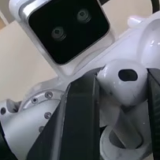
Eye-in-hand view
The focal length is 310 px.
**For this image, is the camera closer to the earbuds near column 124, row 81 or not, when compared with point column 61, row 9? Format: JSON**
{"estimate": true}

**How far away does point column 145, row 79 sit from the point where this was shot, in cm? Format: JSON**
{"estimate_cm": 9.6}

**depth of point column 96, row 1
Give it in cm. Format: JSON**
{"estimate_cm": 17.8}

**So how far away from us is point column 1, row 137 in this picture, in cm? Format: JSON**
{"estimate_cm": 24.3}

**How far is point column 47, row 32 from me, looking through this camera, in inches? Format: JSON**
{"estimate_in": 6.8}

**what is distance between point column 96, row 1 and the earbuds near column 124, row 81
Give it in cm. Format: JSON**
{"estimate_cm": 9.4}

